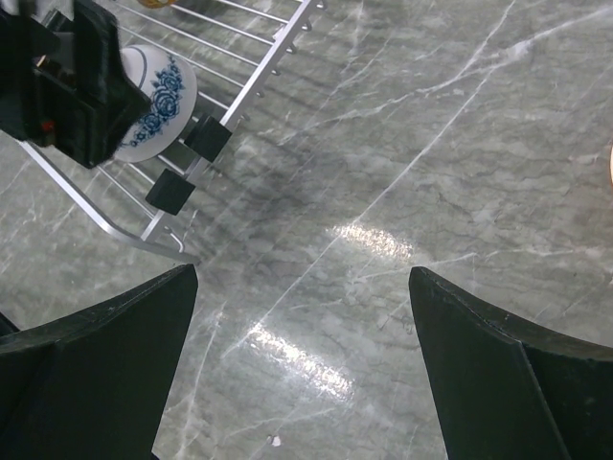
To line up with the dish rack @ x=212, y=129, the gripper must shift left.
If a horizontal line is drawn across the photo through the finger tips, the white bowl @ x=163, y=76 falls above it.
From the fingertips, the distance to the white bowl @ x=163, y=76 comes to 26.9 centimetres.
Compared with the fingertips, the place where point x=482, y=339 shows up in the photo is lower.
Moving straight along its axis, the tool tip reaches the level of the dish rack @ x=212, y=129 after 16.6 centimetres.
